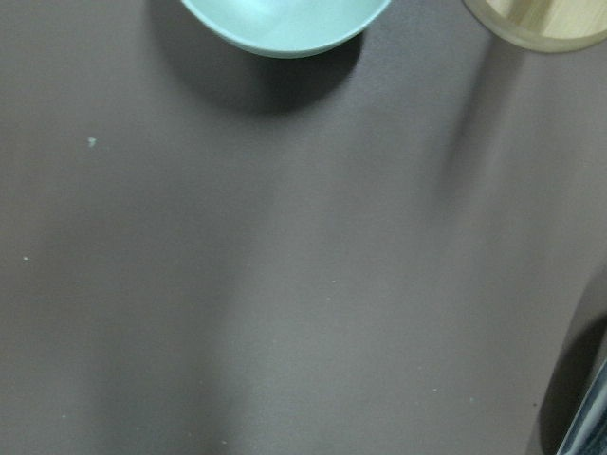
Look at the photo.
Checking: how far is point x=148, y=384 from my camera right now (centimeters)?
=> 28.0 cm
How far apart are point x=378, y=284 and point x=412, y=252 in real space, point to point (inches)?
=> 1.2 in
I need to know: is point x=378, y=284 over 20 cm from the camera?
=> yes
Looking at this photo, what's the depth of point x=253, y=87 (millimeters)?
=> 276 mm
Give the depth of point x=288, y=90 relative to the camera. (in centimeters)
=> 27.8 cm
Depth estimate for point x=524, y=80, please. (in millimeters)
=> 291 mm
